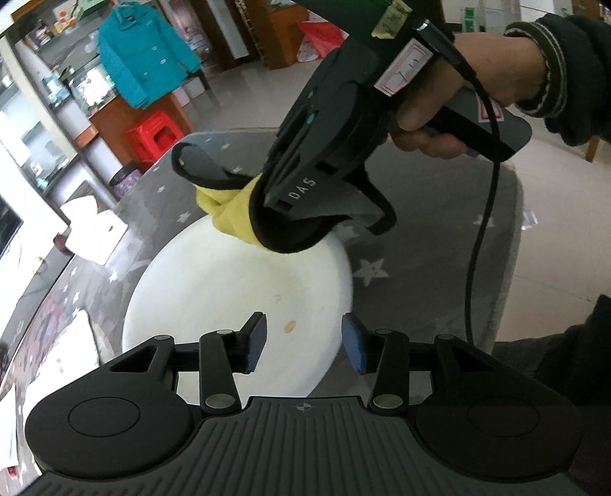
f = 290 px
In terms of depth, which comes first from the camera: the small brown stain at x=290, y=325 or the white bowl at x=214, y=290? small brown stain
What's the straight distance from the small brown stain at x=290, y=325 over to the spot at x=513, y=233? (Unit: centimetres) 20
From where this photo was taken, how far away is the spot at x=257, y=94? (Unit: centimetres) 262
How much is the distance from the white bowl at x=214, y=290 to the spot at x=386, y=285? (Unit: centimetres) 16
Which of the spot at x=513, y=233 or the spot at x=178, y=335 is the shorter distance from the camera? spot at x=513, y=233
